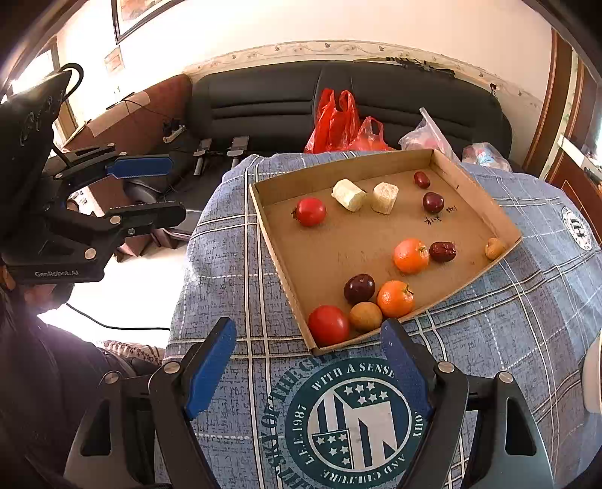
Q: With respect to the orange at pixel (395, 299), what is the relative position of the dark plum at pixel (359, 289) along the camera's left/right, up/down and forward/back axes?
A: left: 3 cm, up: 1 cm, forward: 1 cm
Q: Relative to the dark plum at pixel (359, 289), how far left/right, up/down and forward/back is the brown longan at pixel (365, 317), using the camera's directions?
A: right: 0 cm, down: 2 cm, back: 1 cm
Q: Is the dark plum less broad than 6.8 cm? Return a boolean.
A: true
